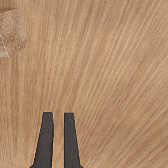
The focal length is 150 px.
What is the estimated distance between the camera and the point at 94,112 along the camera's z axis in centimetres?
21.4

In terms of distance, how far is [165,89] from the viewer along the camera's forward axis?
174mm

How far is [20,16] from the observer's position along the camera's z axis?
0.529ft

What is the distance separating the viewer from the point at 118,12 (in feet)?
0.47

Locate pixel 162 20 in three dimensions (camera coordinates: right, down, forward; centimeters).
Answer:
(6.5, -5.3, 14.0)

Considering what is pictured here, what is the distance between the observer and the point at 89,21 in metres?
0.15

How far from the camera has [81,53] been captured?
171 millimetres

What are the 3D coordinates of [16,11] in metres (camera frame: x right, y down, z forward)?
(-0.071, -0.076, 0.155)

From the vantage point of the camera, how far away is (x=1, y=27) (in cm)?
13.5

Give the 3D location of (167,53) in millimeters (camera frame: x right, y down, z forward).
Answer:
(75, -28, 154)

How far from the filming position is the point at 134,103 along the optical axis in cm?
19.2

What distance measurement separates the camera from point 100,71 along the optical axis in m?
0.18
